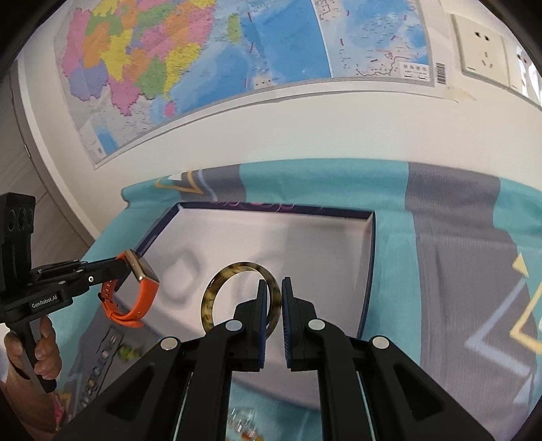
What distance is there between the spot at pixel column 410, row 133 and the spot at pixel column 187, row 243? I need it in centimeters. Approx. 34.4 cm.
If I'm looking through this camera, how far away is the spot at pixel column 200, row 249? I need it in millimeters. Approx. 267 mm.
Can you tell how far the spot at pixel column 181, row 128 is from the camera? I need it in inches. Approx. 12.5 in.
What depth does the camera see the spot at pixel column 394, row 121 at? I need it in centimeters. Approx. 20.2 cm.
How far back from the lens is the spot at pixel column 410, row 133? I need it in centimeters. Approx. 20.3 cm.
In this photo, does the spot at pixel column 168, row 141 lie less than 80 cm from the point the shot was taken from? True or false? True.
